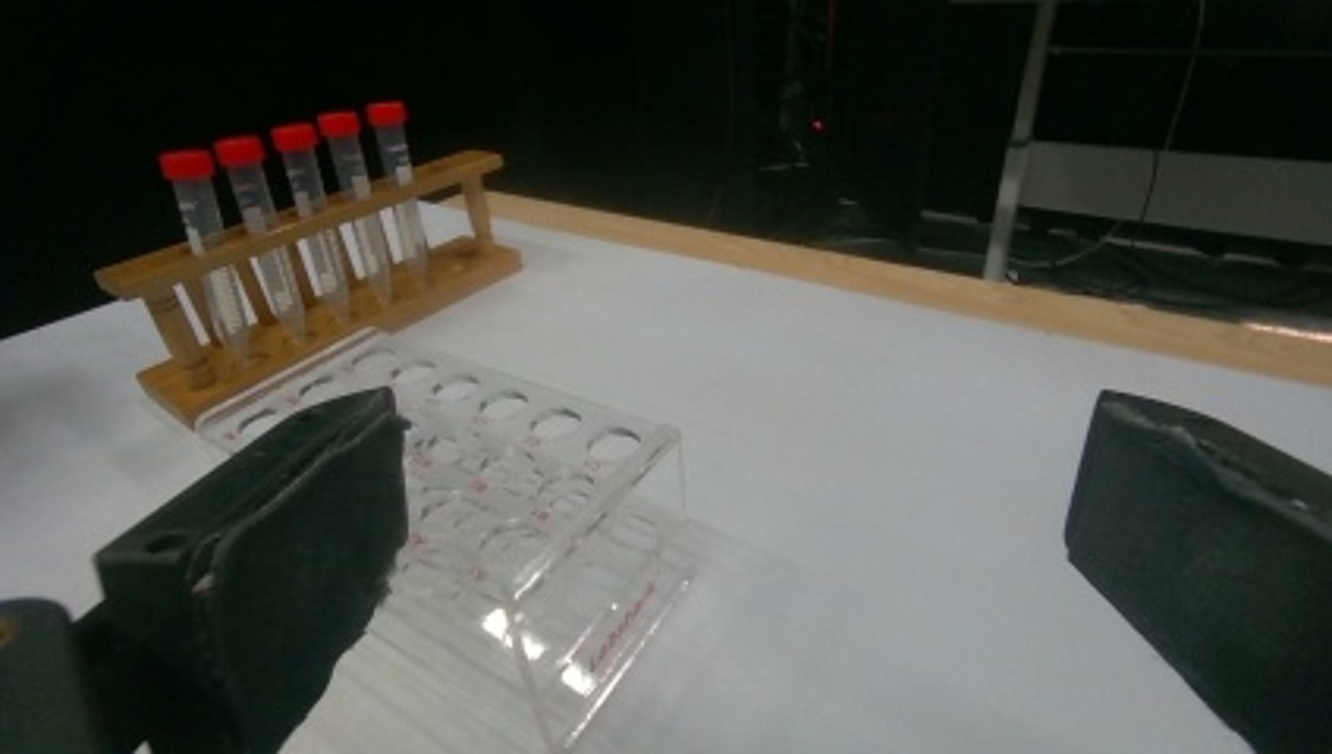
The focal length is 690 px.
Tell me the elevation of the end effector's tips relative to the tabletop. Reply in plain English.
The tips are 13.7 cm up.

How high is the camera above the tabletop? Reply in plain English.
It's 20.4 cm up.

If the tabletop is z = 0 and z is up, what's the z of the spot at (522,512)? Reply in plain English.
It's 7.0 cm up.

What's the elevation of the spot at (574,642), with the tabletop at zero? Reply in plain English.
It's 3.4 cm up.

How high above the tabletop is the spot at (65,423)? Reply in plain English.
Its height is 0.0 cm.

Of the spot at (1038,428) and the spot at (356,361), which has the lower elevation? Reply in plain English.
It's the spot at (1038,428).

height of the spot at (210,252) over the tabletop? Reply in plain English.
It's 8.5 cm up.

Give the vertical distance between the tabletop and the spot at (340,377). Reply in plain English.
It's 7.0 cm up.

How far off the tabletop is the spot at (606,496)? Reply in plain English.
It's 7.2 cm up.

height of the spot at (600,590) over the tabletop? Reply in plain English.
Its height is 4.1 cm.

